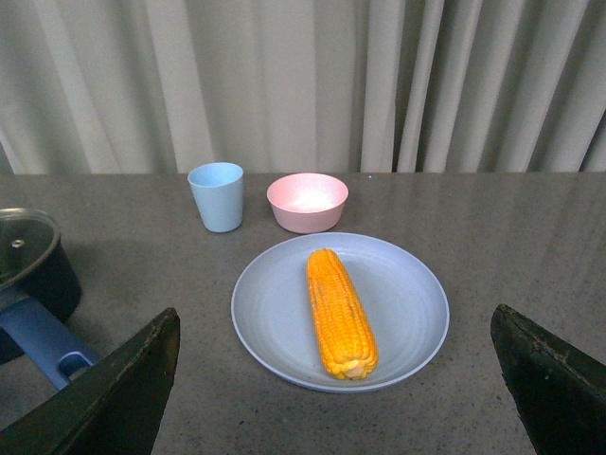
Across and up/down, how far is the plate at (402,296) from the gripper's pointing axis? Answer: 102 mm right; 202 mm down
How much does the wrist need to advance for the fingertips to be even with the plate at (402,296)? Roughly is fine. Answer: 252 mm
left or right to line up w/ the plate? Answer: right
